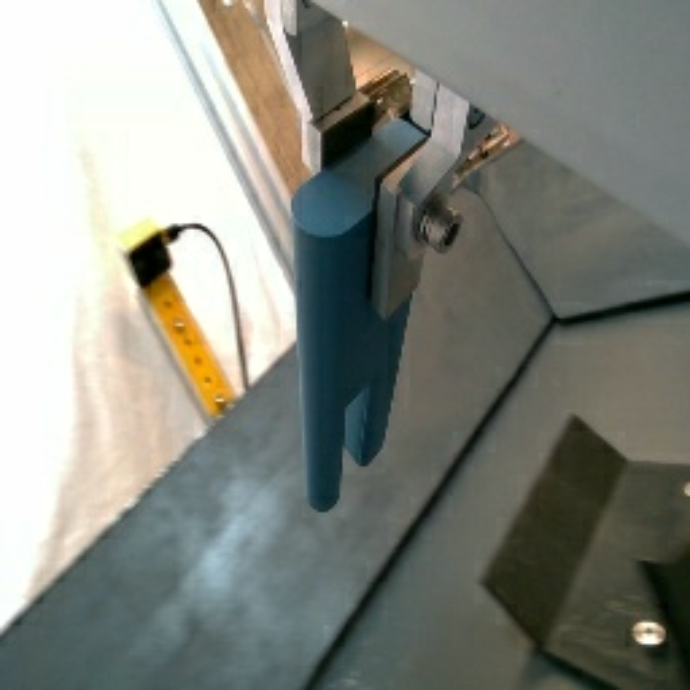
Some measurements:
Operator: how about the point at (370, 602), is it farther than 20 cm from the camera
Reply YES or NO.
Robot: YES
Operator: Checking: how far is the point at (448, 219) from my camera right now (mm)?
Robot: 105
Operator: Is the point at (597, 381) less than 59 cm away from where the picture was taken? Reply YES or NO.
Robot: YES
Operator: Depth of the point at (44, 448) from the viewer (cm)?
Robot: 42.9
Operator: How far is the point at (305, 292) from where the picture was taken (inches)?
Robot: 5.1
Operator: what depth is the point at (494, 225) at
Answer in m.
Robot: 0.582
